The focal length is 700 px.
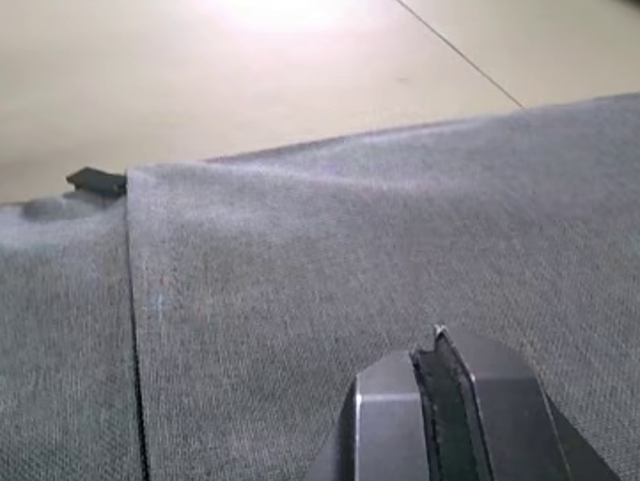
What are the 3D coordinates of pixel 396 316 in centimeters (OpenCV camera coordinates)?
(1.4, 1.4, 12.4)

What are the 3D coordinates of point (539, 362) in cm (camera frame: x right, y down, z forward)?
(3.7, 2.0, 11.2)

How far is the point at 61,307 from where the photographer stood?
13.8 cm

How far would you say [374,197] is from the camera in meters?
0.160

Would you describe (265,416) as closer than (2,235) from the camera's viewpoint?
Yes

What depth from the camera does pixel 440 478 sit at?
2.44 inches

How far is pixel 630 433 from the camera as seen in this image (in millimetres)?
99

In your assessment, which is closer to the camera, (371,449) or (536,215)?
(371,449)

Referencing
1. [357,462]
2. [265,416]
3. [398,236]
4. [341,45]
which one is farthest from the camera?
[341,45]

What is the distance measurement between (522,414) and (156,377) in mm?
69

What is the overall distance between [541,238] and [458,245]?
0.061ft

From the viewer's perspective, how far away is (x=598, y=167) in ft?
0.560

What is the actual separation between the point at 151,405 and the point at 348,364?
0.106 ft

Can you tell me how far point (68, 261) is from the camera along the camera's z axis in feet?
0.498

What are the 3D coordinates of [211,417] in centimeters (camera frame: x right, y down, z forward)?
(-1.7, 2.8, 10.8)

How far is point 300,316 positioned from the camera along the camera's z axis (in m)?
0.126

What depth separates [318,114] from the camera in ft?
0.888

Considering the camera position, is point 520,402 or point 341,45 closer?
point 520,402

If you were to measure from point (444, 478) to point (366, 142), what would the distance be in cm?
13.8

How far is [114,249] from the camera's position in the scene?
6.05 inches

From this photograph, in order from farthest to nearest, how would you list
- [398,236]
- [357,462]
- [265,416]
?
1. [398,236]
2. [265,416]
3. [357,462]

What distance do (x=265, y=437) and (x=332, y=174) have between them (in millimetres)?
84
